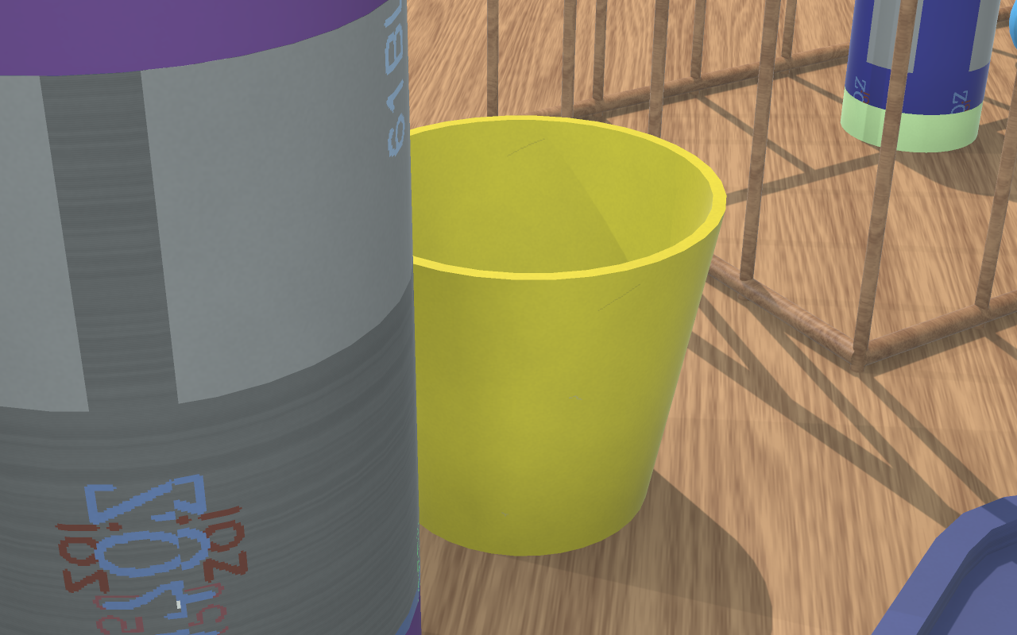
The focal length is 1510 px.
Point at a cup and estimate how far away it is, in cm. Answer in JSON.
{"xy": [550, 350], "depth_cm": 31.4}
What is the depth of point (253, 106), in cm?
19.6
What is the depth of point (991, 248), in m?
0.436
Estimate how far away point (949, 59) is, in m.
0.550
